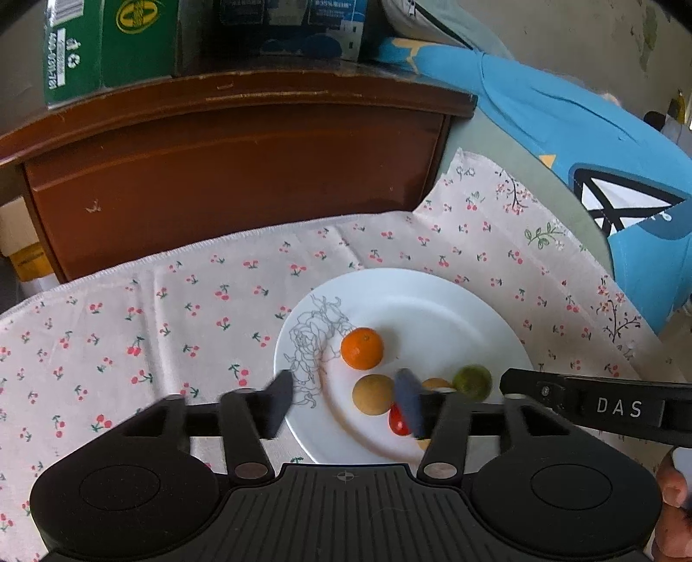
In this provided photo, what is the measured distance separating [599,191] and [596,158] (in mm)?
31

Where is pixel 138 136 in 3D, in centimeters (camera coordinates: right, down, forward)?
(-16.6, -12.9, 19.4)

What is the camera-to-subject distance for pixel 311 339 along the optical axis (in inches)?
9.14

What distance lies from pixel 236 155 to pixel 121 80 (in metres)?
0.13

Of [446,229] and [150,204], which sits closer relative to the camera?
[150,204]

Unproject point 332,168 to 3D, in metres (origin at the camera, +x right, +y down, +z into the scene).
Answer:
(-0.015, -0.132, 0.311)

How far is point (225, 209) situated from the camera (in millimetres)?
288

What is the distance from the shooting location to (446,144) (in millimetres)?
358

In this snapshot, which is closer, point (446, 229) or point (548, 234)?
point (548, 234)

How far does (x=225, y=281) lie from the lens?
270 millimetres

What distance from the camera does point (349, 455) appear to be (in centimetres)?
17.6

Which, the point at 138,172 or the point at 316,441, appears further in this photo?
the point at 138,172

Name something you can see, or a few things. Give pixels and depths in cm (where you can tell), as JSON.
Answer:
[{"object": "brown wooden cabinet", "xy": [234, 173], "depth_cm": 26.6}, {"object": "green fruit", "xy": [474, 381], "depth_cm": 20.6}, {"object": "red cherry tomato", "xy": [398, 422]}, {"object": "white plate", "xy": [454, 303], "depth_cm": 28.2}, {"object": "cherry-print cloth", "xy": [173, 311], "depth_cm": 23.9}, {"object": "brown round fruit", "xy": [373, 394], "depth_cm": 19.0}]

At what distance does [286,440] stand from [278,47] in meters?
0.50

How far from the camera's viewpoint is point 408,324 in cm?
26.5

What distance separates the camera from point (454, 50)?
30.7 centimetres

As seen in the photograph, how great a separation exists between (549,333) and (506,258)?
3.60 inches

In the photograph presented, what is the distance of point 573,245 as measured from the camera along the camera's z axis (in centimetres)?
24.5
